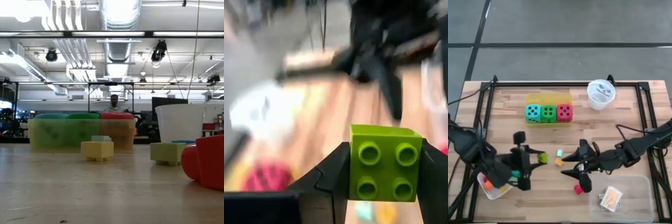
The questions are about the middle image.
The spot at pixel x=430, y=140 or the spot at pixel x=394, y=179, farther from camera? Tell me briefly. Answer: The spot at pixel x=430, y=140, I'd say.
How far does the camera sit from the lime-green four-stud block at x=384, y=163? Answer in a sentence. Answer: The camera is 0.086 m from the lime-green four-stud block at x=384, y=163.
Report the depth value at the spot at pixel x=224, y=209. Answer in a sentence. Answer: The spot at pixel x=224, y=209 sits about 0.038 m away.
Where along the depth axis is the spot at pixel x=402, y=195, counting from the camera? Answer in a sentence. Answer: That's 0.087 m.
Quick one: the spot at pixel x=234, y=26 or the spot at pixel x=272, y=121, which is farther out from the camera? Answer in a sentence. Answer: The spot at pixel x=234, y=26 is further away.
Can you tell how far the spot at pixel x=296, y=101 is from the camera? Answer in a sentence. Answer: The depth is 0.742 m.
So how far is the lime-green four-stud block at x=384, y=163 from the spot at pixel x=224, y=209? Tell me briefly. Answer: Somewhere around 0.063 m.
